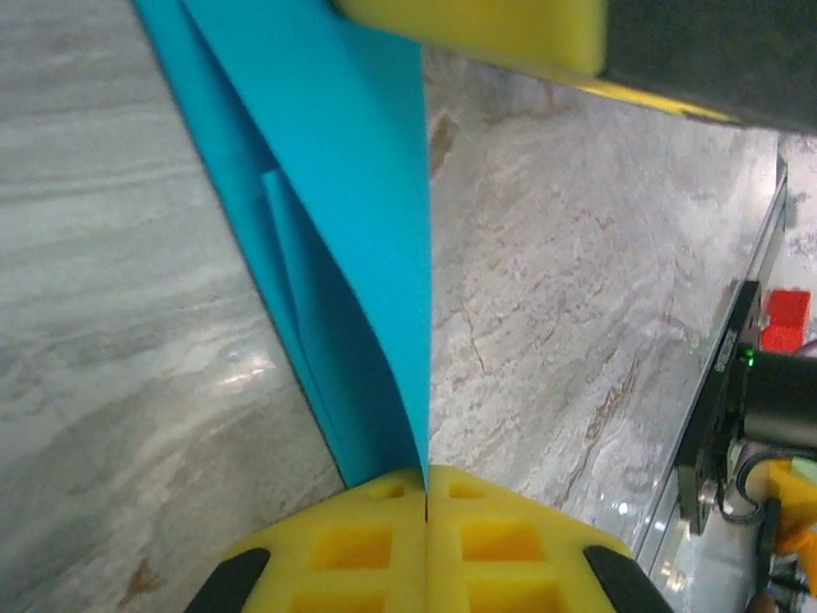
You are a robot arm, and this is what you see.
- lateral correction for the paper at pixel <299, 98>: Left.
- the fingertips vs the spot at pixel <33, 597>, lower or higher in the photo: Higher.
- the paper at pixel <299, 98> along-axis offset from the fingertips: 5 mm.
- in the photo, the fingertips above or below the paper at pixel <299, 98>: Below.
